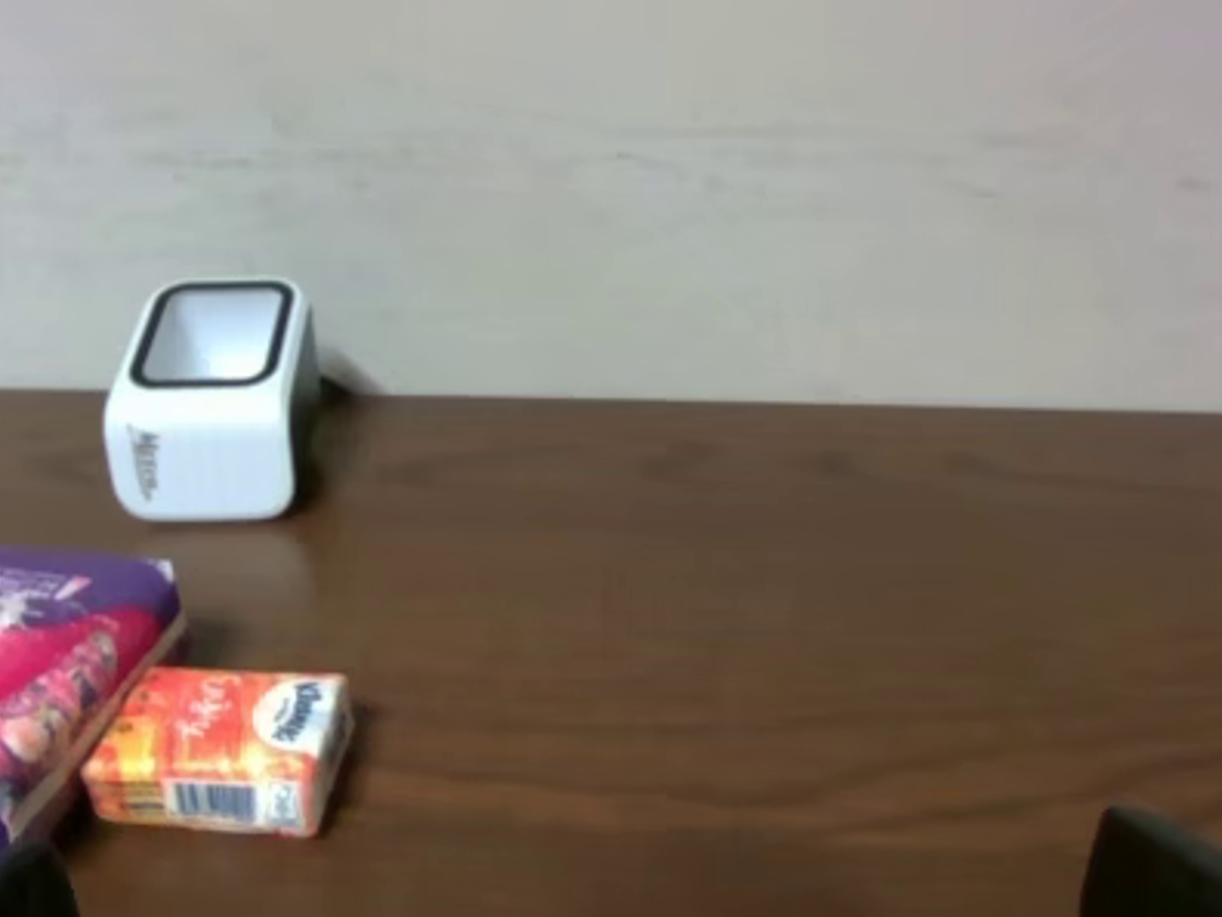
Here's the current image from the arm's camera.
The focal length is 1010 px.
1. How long is the bar wrapper at pixel x=220, y=745, as best you can tell in cm? Tell me briefly.
Roughly 7.4cm.
2. Determine whether the bar wrapper at pixel x=220, y=745 is narrower than 10cm. Write 1 for yes and 0 for no.
1
3. Checking: how far is the bar wrapper at pixel x=220, y=745 from my camera right now in cm? Tell me briefly.
Depth: 30.6cm.
